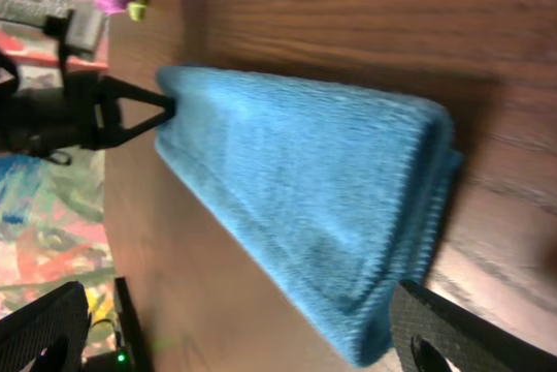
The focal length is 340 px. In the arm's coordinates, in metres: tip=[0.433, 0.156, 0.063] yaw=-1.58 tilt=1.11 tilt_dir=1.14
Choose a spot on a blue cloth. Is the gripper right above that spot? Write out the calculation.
Blue cloth: at (316, 161)
Where the gripper would land: (363, 278)
Offset right in the picture ≈ -0.031 m
Offset up in the picture ≈ 0.042 m
Picture right, in the arm's axes = (cos(yaw), sin(yaw)) = (cos(-1.58), sin(-1.58)) = (-0.009, -1.000)
Picture up, in the arm's axes = (-sin(yaw), cos(yaw)) = (1.000, -0.009)
Move = offset right * picture right + offset up * picture up = -0.031 * (-0.009, -1.000) + 0.042 * (1.000, -0.009) = (0.042, 0.031) m
New position = tip + move = (0.433, 0.156) + (0.042, 0.031) = (0.475, 0.187) m
Length of the move = sqrt(0.042^2 + 0.031^2) = 0.052 m
Lined up (within 0.02 m)? 0.052 >= 0.02, so no
